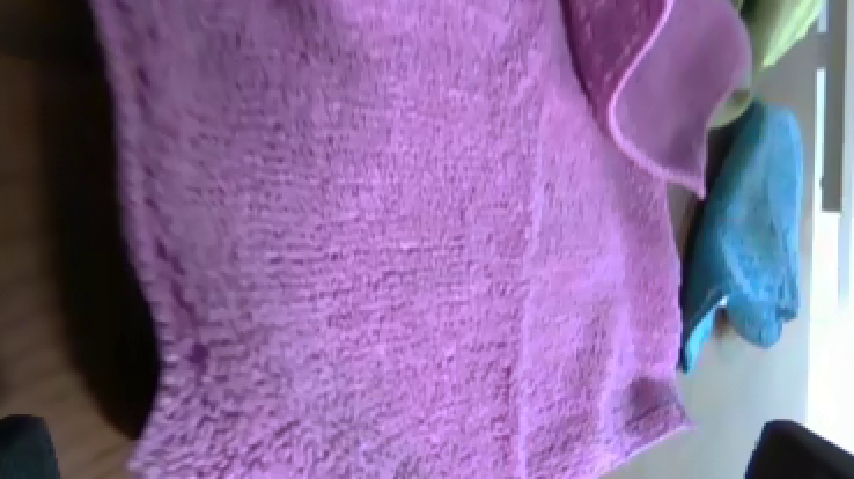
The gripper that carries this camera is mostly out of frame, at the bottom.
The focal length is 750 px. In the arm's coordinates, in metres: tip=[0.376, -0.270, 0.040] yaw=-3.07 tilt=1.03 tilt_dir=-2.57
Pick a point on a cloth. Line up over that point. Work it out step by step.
Cloth: pixel (389, 190)
Where the gripper would land: (208, 407)
Offset right in the picture: about 0.067 m
Offset up in the picture: about 0.031 m
Picture right, in the arm's axes = (cos(yaw), sin(yaw)) = (cos(-3.07), sin(-3.07)) = (-0.997, -0.072)
Picture up, in the arm's axes = (-sin(yaw), cos(yaw)) = (0.072, -0.997)
Move = offset right * picture right + offset up * picture up = 0.067 * (-0.997, -0.072) + 0.031 * (0.072, -0.997) = (-0.065, -0.036) m
New position = tip + move = (0.376, -0.270) + (-0.065, -0.036) = (0.311, -0.306) m
Distance to move = sqrt((-0.065)^2 + (-0.036)^2) = 0.074 m
Lined up to begin with (within 0.02 m)? 0.074 >= 0.02, so no
